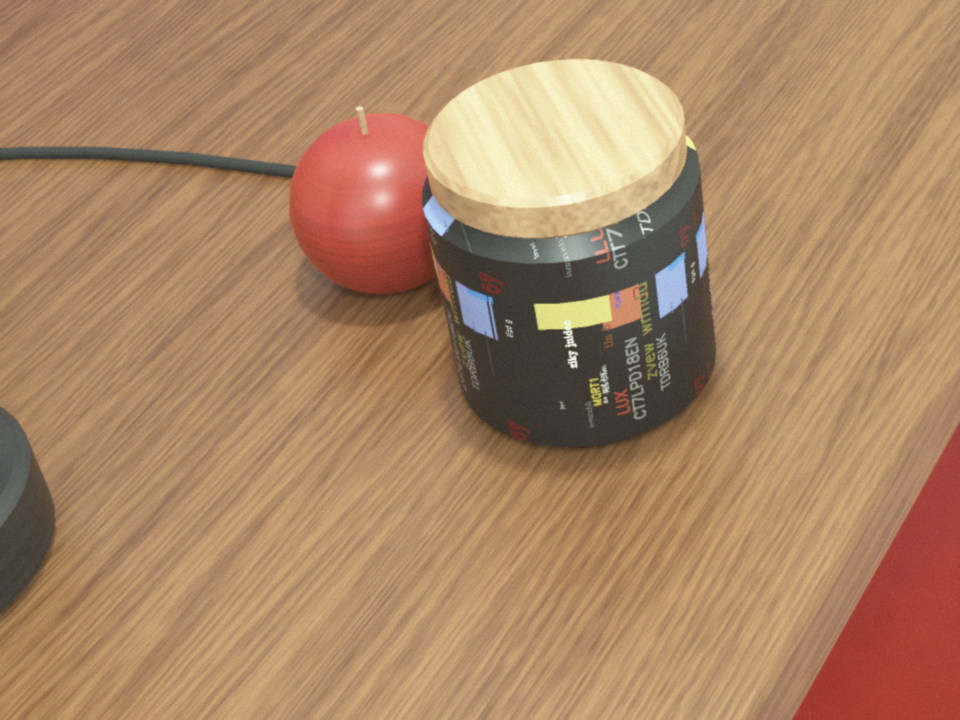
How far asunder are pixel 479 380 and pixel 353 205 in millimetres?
88

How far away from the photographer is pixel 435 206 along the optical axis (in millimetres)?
567

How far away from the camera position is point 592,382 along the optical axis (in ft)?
1.872

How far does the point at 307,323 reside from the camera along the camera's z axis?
67.1 cm

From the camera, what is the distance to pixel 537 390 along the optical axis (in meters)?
0.576

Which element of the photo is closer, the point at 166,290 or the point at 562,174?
the point at 562,174

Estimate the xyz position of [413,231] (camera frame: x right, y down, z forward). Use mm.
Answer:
(-24, -46, 640)

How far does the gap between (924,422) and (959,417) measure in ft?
0.132

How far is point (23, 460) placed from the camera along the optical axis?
58.4 cm

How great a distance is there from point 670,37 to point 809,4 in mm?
63

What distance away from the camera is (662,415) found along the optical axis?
0.589 meters

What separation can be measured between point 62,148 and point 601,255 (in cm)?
33.4

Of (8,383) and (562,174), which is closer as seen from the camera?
(562,174)

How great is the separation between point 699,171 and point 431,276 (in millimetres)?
133

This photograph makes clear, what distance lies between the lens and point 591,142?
55.1cm

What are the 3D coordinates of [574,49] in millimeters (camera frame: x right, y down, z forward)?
(42, -137, 795)

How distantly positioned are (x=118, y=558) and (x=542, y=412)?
14.7 centimetres

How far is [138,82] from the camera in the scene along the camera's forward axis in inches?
32.73

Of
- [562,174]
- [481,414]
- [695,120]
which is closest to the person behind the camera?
[562,174]

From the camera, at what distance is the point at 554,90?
0.577m

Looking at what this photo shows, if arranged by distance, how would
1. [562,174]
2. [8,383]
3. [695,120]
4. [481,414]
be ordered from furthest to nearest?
1. [695,120]
2. [8,383]
3. [481,414]
4. [562,174]

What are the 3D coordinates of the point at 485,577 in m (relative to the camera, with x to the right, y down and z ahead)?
(0.002, 0.067, 0.558)
